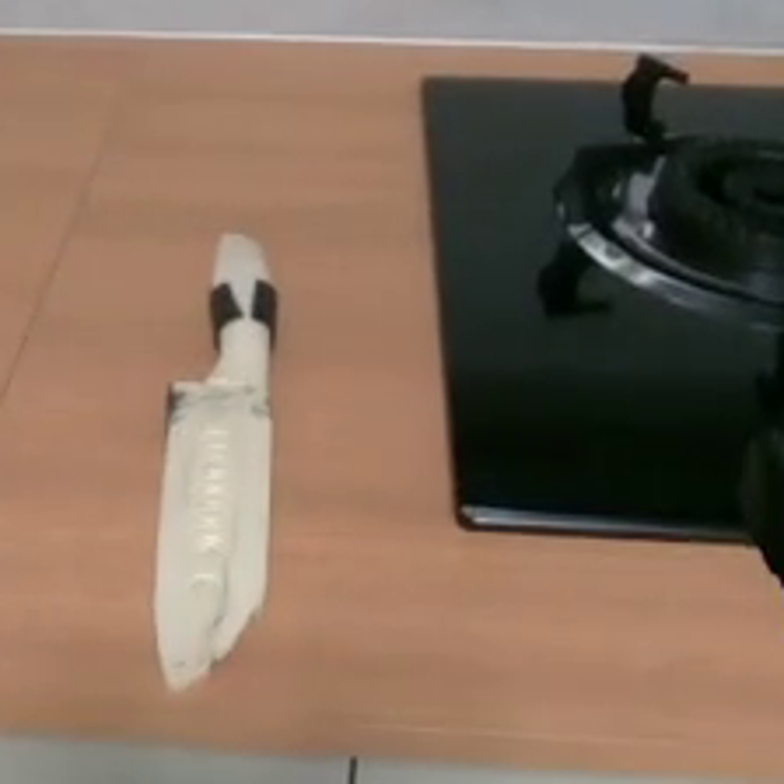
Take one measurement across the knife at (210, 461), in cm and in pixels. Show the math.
Real size ~ 4.1 cm
Opposite edges: (164, 459), (272, 465)
Size in the image = sqrt((272 - 164)**2 + (465 - 459)**2) = 108 px
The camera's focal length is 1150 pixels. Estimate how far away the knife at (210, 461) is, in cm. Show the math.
Depth = focal length * real size / size in the image = 1150 * 4.1 / 108 = 43.7 cm
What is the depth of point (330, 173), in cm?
63.9
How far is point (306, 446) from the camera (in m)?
0.456
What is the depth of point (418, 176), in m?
0.637
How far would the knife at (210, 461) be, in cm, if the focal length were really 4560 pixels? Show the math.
Depth = focal length * real size / size in the image = 4560 * 4.1 / 108 = 173.1 cm
